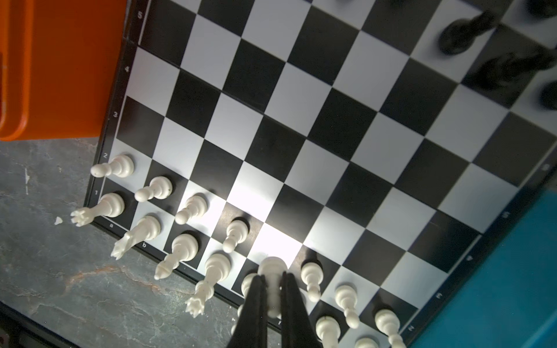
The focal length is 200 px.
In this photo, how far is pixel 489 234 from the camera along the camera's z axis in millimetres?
125

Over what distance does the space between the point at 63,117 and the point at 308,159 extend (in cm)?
16.2

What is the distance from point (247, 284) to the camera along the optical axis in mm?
145

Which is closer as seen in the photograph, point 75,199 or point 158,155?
point 158,155

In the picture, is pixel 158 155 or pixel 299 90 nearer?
pixel 299 90

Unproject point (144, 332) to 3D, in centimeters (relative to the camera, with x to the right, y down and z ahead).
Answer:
(-13.3, 15.7, 20.4)

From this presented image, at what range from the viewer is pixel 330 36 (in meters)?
0.115

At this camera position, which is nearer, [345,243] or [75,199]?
[345,243]

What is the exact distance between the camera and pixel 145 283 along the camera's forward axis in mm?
191

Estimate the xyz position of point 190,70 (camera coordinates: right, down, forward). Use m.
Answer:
(-0.054, -0.064, 0.129)

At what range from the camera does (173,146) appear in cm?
14.1

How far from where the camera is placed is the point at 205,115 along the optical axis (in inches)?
5.27

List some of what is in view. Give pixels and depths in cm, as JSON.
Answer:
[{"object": "white pawn", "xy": [273, 268], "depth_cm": 9.8}]

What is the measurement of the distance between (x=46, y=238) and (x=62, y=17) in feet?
0.663

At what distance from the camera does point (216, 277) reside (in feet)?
0.457

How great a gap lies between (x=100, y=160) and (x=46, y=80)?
0.187ft

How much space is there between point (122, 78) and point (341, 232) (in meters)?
0.184

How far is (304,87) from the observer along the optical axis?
12.2 cm
